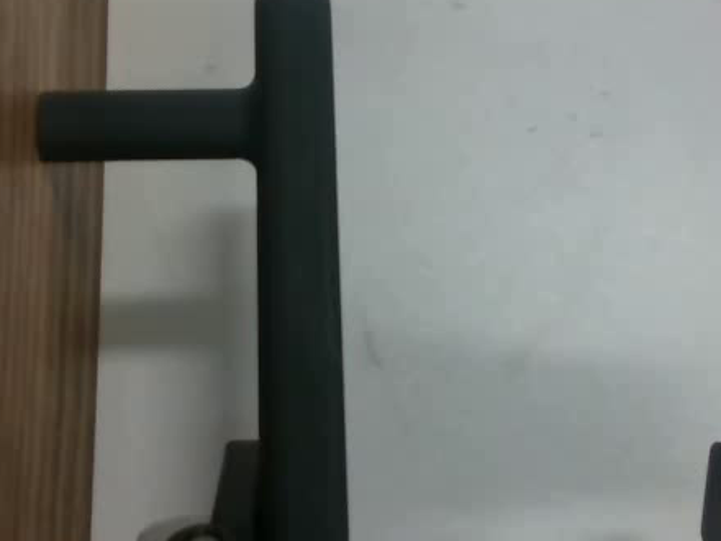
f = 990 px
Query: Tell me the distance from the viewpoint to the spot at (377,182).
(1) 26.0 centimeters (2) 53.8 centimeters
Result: 1
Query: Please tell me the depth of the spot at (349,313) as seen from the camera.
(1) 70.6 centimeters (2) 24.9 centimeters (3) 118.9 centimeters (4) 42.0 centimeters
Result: 2
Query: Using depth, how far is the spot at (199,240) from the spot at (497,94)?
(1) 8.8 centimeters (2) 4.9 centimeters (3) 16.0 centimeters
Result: 1
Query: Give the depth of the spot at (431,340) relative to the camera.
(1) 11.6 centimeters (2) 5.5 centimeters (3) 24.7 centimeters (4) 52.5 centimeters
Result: 3
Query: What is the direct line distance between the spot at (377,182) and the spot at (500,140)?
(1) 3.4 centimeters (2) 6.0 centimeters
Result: 1
